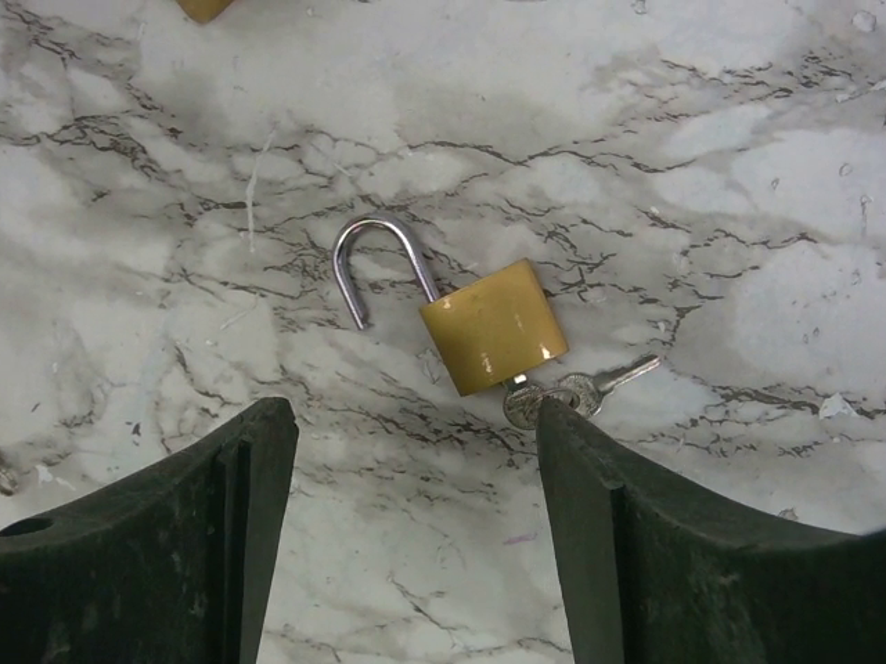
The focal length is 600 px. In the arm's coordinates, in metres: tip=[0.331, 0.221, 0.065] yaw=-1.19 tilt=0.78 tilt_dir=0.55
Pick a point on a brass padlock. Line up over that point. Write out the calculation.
Brass padlock: at (493, 328)
Where the gripper would land: (443, 377)
Error right in the picture ≈ 0.017 m
Error up in the picture ≈ 0.017 m
Picture right, in the arm's axes = (cos(yaw), sin(yaw)) = (cos(-1.19), sin(-1.19)) = (0.372, -0.928)
Picture up, in the arm's axes = (-sin(yaw), cos(yaw)) = (0.928, 0.372)
Move = error right × picture right + error up × picture up = 0.017 × (0.372, -0.928) + 0.017 × (0.928, 0.372) = (0.022, -0.009) m
Goal = tip + move = (0.331, 0.221) + (0.022, -0.009) = (0.353, 0.212) m
Distance to move = √(0.022² + (-0.009)²) = 0.024 m
Lined up already (within 0.02 m)? 0.024 ≥ 0.02, so no
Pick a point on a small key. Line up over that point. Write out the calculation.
Small key: at (587, 386)
Where the gripper would land: (443, 377)
Error right in the picture ≈ 0.046 m
Error up in the picture ≈ -0.002 m
Picture right, in the arm's axes = (cos(yaw), sin(yaw)) = (cos(-1.19), sin(-1.19)) = (0.372, -0.928)
Picture up, in the arm's axes = (-sin(yaw), cos(yaw)) = (0.928, 0.372)
Move = error right × picture right + error up × picture up = 0.046 × (0.372, -0.928) + (-0.002) × (0.928, 0.372) = (0.015, -0.043) m
Goal = tip + move = (0.331, 0.221) + (0.015, -0.043) = (0.346, 0.178) m
Distance to move = √(0.015² + (-0.043)²) = 0.046 m
Lined up already (within 0.02 m)? 0.046 ≥ 0.02, so no
